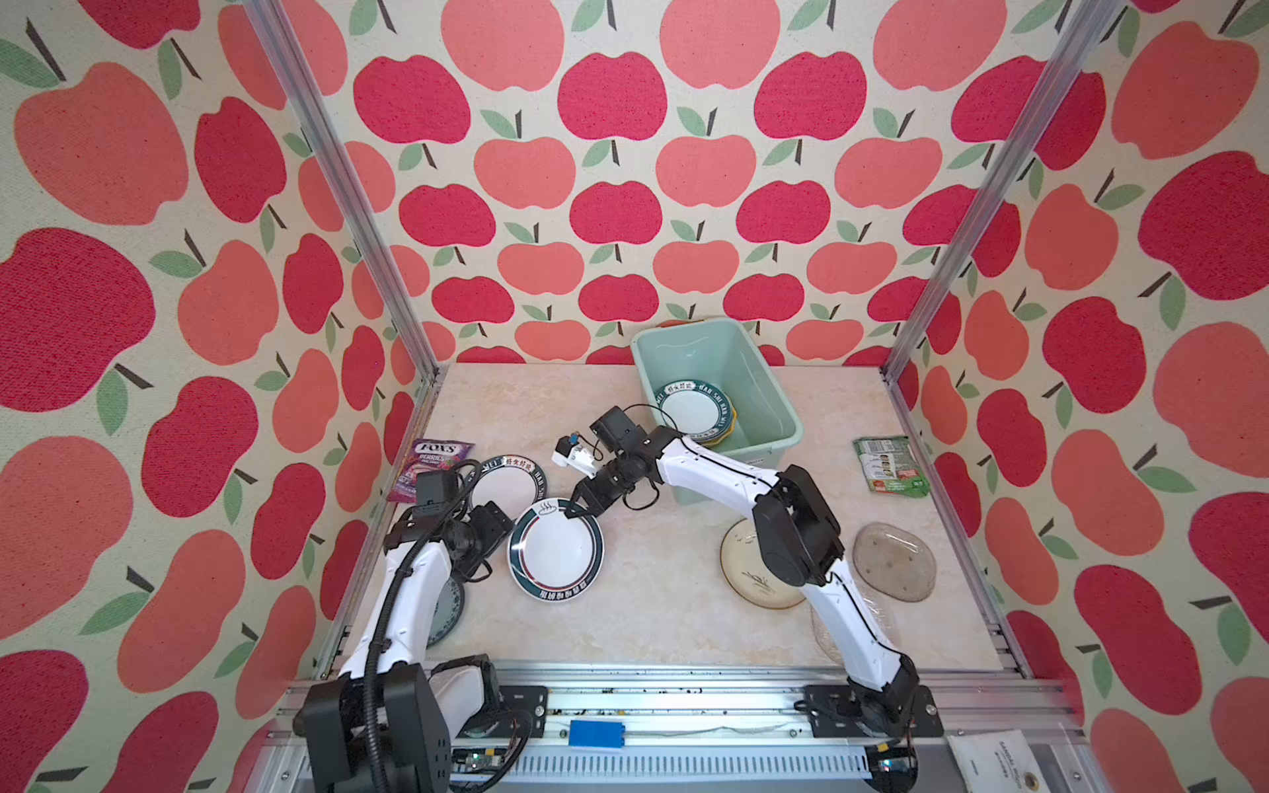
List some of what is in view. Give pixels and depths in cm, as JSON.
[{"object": "blue rectangular box", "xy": [593, 732], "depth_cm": 71.6}, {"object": "white paper sheet", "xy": [987, 761], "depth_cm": 70.2}, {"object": "aluminium front rail", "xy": [1066, 725], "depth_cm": 74.3}, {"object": "green snack packet", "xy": [889, 465], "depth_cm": 103.5}]
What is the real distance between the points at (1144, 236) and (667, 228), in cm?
72.4
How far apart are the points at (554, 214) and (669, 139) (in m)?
0.265
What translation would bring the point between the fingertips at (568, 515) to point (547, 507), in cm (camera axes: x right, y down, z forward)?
-3.8, -1.5, 0.0
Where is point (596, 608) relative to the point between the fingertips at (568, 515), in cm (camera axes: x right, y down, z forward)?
5.5, 15.9, -3.7
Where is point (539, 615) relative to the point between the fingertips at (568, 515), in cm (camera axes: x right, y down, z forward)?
-4.5, 17.0, -3.8
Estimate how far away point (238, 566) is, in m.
0.683
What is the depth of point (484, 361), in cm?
124.7
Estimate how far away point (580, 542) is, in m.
0.872
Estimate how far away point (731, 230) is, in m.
1.006
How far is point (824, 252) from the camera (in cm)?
102.5
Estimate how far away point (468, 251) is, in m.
1.027
